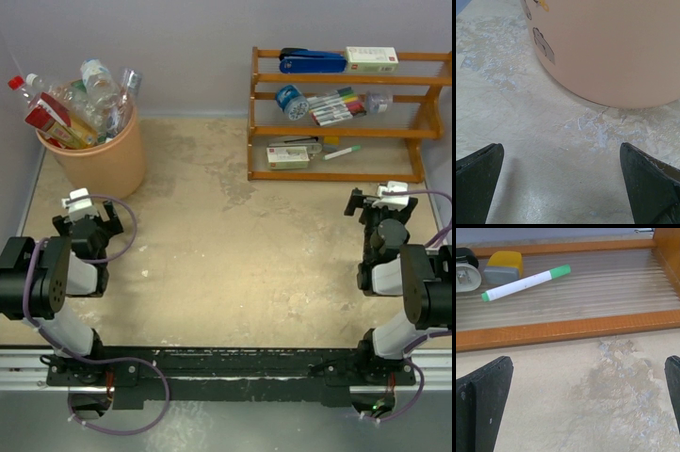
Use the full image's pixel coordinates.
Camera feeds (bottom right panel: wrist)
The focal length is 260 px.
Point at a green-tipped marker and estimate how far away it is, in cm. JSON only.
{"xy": [524, 282], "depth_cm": 33.1}
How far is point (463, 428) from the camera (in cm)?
9.4
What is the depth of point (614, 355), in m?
0.302
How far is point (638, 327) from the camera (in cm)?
30.9
